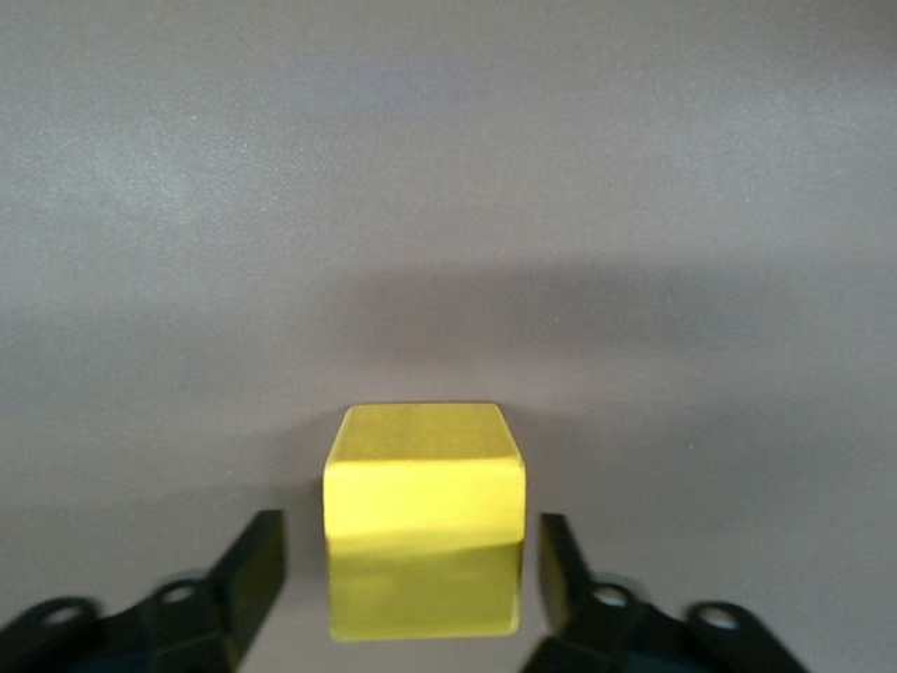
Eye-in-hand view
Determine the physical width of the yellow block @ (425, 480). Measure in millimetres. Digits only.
49
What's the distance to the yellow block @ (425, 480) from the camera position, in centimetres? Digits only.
13.2
